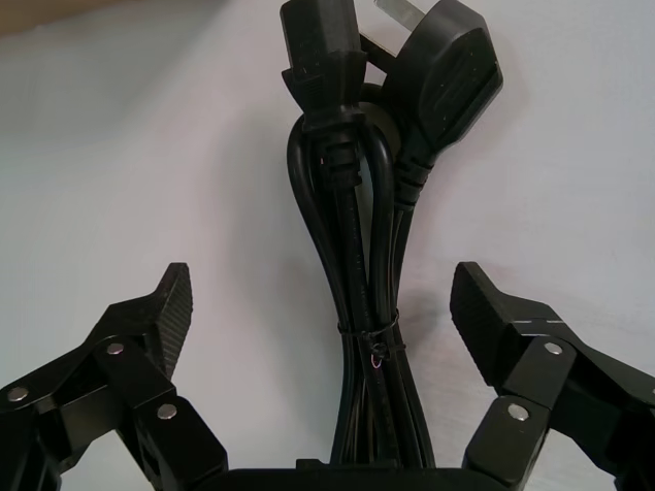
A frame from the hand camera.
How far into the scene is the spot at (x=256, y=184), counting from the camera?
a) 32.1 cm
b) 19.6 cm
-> b)
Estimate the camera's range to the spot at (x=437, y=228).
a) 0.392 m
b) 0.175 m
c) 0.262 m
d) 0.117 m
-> b)
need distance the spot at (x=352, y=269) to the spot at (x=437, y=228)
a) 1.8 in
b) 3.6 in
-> a)
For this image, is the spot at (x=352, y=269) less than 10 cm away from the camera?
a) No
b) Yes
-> a)
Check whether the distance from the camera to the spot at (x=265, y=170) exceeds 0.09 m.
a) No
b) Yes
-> b)
